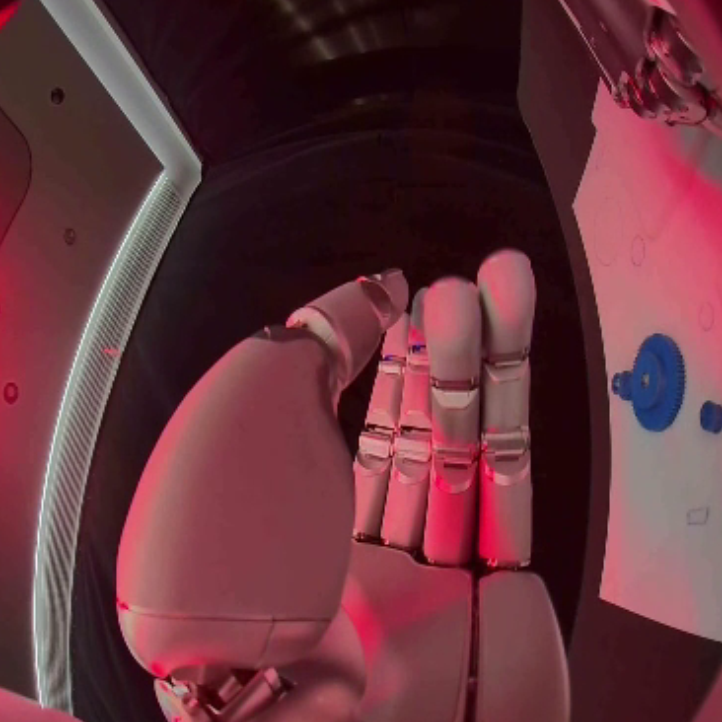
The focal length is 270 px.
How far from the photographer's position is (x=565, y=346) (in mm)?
441

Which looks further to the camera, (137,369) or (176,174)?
(176,174)

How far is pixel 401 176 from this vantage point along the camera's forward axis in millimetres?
714

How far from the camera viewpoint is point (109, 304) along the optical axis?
935 mm

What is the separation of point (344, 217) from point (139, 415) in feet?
3.191

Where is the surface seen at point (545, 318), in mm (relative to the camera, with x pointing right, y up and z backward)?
(374, 73, -470)

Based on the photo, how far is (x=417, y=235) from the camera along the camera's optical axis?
63.0cm

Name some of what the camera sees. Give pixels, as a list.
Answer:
- gear [651,381]

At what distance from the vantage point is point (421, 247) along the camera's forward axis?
61.6 centimetres

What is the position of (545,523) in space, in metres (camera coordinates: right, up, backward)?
(0.342, -0.225, -0.385)

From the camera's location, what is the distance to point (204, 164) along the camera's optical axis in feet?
4.505

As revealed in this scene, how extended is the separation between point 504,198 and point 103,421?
174.7 cm

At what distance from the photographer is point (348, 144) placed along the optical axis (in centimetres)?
85.5

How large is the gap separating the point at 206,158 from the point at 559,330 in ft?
6.281

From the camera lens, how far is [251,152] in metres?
1.136

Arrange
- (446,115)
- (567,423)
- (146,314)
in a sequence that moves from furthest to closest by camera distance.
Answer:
(146,314) → (446,115) → (567,423)

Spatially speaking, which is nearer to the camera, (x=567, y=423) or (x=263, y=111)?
(x=567, y=423)

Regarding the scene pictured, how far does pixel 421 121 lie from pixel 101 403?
1.677 meters
